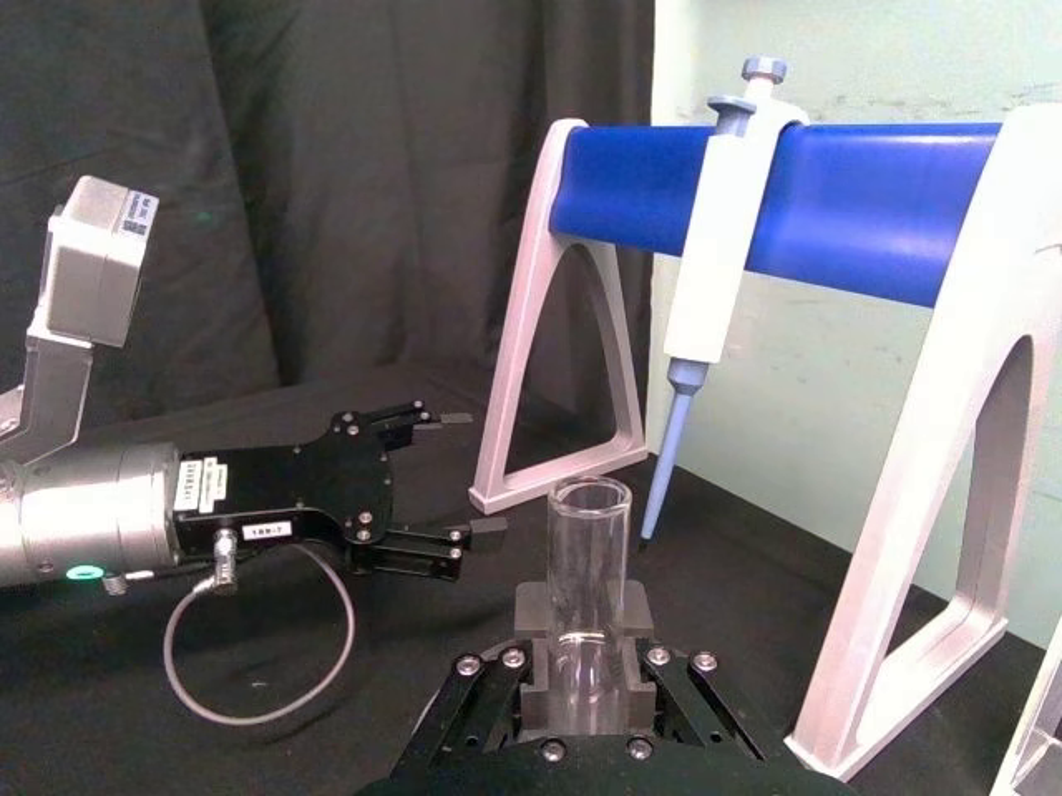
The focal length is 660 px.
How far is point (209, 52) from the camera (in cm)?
58.2
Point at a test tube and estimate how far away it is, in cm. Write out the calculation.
Pixel: (599, 637)
Edges: (550, 605), (623, 605)
Size in the image = 623 - 550 = 73 px
Physical size ≈ 1.6 cm
Depth = focal length · physical size / size in the image = 660 · 1.6 / 73 = 14.5 cm
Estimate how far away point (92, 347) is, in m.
0.219
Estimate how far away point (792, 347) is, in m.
0.803
